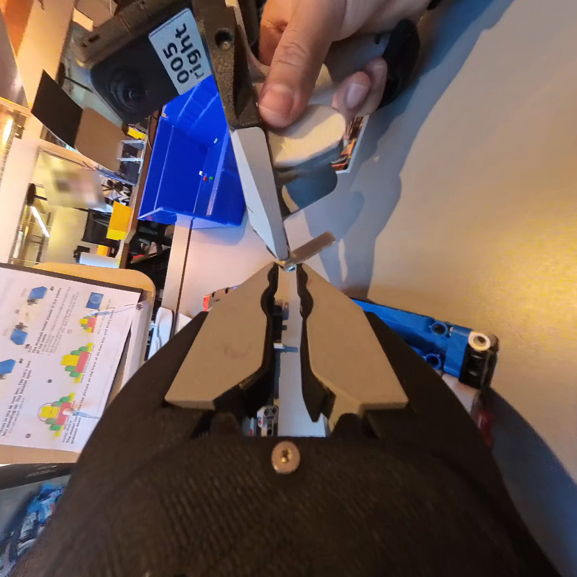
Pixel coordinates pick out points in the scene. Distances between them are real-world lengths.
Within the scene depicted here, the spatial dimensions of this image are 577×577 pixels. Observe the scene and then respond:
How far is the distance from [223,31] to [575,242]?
0.173m

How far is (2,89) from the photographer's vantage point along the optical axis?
4.095m

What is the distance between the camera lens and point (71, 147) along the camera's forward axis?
4.509 feet

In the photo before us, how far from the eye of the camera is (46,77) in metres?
1.291

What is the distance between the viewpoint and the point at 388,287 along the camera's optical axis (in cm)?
15.4

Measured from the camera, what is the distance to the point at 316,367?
0.073m

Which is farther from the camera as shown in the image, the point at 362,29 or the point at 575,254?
the point at 362,29

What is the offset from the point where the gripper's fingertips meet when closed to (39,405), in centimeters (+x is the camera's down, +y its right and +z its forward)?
(21.5, -42.5, 26.1)

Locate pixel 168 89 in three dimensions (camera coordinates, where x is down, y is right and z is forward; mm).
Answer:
(-141, -85, 172)

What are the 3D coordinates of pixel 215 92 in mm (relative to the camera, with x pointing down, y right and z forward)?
(-295, -110, 364)

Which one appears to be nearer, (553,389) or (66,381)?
(553,389)

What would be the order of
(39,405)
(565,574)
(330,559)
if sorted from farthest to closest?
(39,405), (565,574), (330,559)

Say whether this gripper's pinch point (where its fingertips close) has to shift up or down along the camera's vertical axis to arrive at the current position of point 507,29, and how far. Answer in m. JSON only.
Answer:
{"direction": "up", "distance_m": 0.121}

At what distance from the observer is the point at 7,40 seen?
3.516m

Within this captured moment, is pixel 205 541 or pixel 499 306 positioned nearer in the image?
pixel 205 541

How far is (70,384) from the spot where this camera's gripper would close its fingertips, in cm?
50.7

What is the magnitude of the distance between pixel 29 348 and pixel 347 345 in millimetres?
597

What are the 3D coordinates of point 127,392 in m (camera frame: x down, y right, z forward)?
(0.028, -0.044, 0.066)

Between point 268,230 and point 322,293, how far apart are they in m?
0.044

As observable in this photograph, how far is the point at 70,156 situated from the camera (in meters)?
4.688

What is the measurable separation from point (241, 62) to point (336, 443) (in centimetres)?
15.5

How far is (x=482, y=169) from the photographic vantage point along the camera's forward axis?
0.126m

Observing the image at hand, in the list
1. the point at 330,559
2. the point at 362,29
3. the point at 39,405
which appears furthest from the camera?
the point at 39,405

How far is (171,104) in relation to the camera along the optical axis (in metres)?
0.430

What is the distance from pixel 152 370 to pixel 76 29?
25.706 ft

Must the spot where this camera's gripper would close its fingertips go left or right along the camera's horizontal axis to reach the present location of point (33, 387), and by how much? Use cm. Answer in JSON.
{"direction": "left", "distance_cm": 43.9}

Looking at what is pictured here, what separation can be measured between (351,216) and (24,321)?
0.591 meters
